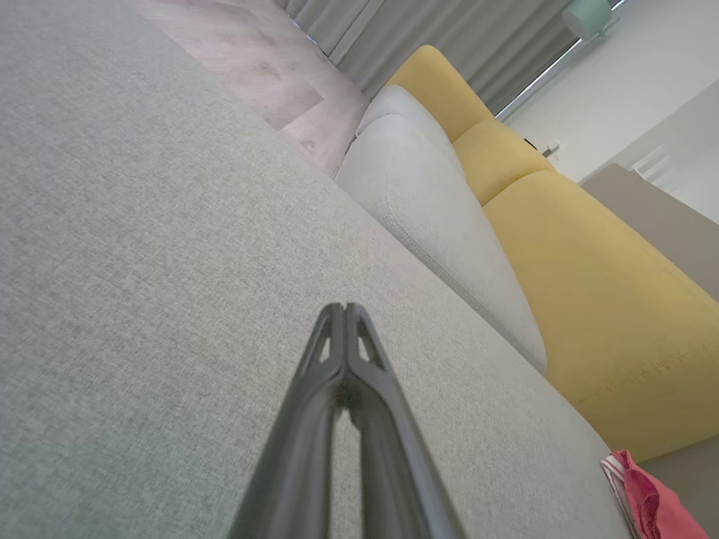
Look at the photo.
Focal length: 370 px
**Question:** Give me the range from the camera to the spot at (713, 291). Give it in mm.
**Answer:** 1024 mm.

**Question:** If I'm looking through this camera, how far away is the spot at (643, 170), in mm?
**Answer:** 1691 mm.

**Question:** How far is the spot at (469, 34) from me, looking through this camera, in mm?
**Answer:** 3182 mm.

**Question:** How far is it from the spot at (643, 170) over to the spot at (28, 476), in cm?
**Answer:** 217.2 cm.

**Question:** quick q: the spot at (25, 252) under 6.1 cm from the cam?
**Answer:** No.

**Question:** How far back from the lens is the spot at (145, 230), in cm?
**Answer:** 17.7 cm.

